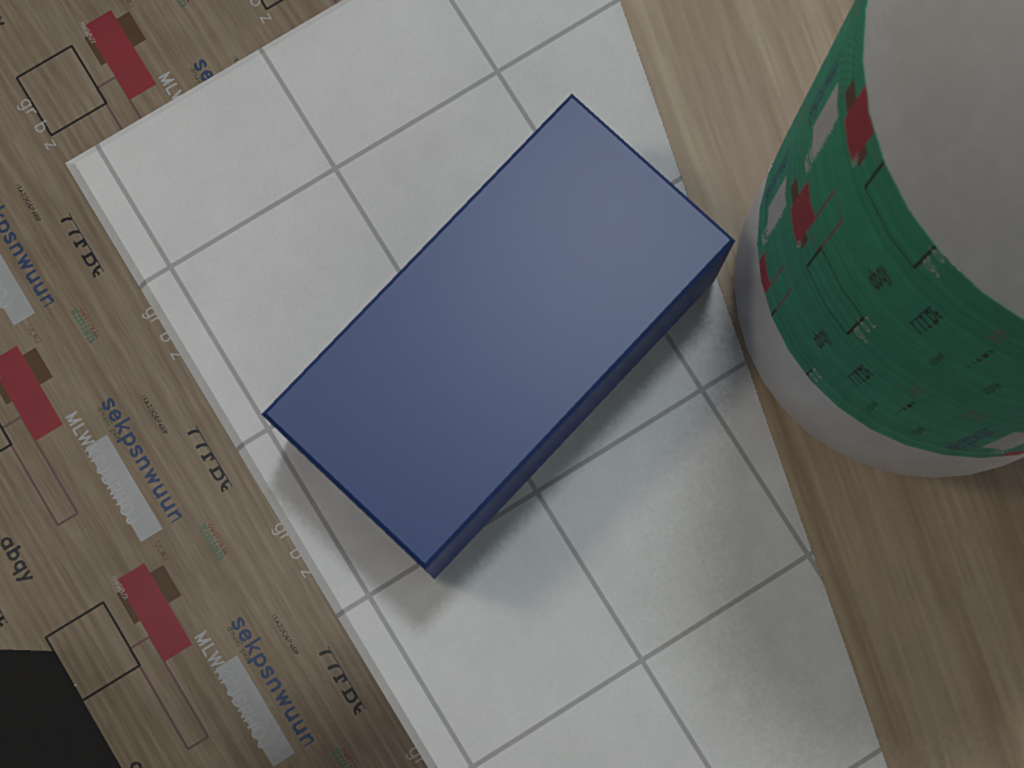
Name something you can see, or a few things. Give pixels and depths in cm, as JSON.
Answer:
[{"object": "block", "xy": [501, 335], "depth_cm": 36.8}]

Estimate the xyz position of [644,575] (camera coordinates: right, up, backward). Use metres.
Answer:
(0.029, -0.042, -0.404)

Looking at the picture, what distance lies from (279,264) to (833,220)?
15.8 centimetres

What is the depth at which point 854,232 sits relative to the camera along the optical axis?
0.942ft

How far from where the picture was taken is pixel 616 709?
399mm

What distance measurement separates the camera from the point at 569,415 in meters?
0.366

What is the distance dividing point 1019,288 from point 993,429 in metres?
0.088

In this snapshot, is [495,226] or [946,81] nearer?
[946,81]

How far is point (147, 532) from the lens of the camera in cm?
117.0

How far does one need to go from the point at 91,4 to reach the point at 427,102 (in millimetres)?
867

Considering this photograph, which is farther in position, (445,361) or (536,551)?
(536,551)

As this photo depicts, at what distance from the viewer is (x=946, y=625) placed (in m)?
0.401

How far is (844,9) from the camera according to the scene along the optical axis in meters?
0.423

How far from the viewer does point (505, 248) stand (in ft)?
1.216

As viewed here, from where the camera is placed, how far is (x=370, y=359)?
0.367 meters

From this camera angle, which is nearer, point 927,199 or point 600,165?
point 927,199

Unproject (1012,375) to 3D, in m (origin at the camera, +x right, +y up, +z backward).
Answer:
(0.078, 0.001, -0.283)

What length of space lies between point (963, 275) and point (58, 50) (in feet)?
3.454
